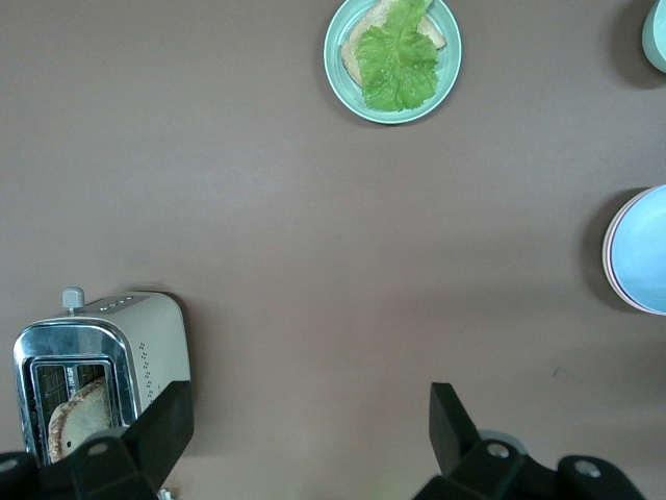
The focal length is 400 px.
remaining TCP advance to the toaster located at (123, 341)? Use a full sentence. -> In the pointing direction, the distance still to close between the jaws and the toaster located at (123, 341) is 323 mm.
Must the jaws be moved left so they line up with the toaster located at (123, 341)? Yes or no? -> yes
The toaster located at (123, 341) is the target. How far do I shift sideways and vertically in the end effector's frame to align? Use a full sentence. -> The alignment correction needed for the toaster located at (123, 341) in the tool frame is 252 mm to the left and 73 mm down.
